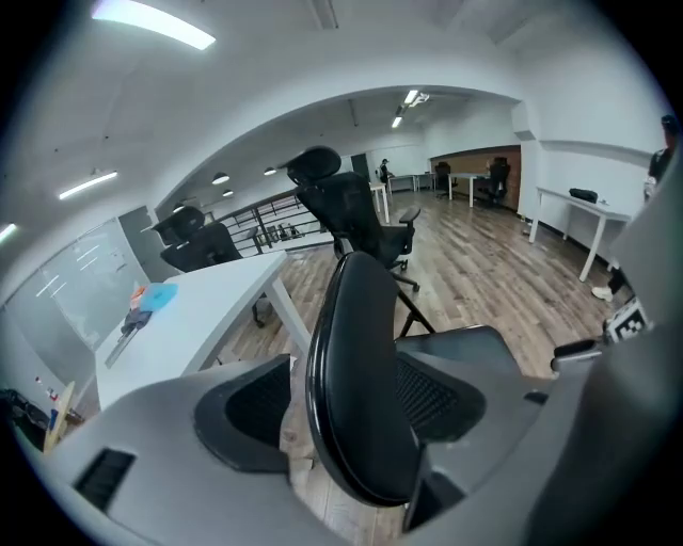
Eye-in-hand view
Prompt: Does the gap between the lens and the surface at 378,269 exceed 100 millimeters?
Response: Yes

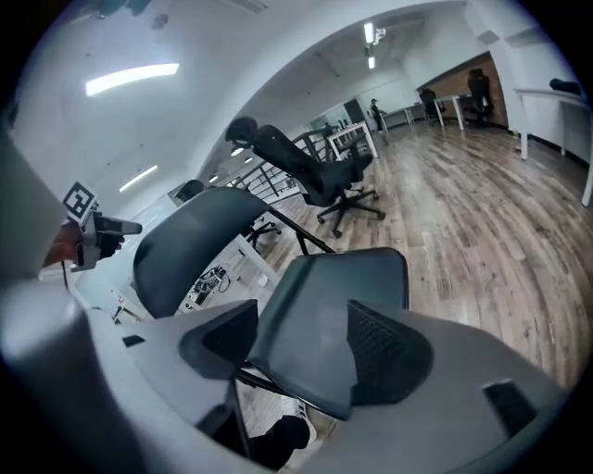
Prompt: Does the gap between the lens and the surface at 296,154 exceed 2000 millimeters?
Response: No

